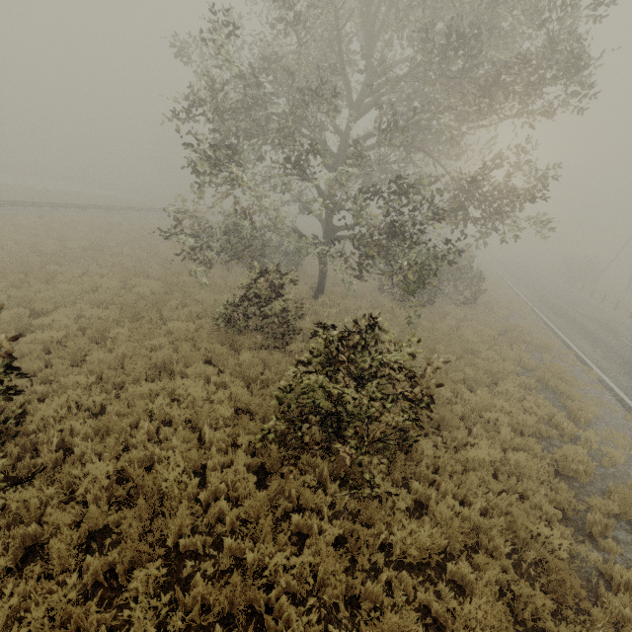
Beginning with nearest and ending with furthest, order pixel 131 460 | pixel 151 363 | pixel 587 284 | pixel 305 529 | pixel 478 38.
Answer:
pixel 305 529
pixel 131 460
pixel 151 363
pixel 478 38
pixel 587 284

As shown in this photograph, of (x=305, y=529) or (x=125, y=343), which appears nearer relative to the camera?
(x=305, y=529)

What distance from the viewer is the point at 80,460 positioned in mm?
5645

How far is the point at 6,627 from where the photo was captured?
3561 millimetres

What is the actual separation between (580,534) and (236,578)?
6.28 meters

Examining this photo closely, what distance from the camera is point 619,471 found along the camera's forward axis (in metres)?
7.64

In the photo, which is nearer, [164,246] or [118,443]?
[118,443]

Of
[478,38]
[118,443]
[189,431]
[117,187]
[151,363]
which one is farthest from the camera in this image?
[117,187]

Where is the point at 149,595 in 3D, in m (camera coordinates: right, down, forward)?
(-2.15, 3.62, 4.08)

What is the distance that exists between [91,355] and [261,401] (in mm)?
5028

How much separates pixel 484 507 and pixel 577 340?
1516 centimetres

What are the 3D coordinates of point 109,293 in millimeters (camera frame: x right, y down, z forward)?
(-7907, -849, 12078)

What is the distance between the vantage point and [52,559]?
4.00 metres

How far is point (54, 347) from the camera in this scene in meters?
7.76

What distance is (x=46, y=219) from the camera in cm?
2300

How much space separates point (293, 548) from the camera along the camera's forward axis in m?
4.60

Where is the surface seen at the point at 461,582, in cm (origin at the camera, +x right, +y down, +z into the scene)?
(222, 406, 482)

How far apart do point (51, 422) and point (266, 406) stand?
3.86 meters

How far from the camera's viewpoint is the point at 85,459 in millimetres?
5500

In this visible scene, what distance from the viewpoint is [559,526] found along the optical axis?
5.82 metres

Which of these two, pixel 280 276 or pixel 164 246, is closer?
pixel 280 276

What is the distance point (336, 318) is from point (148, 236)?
57.4ft
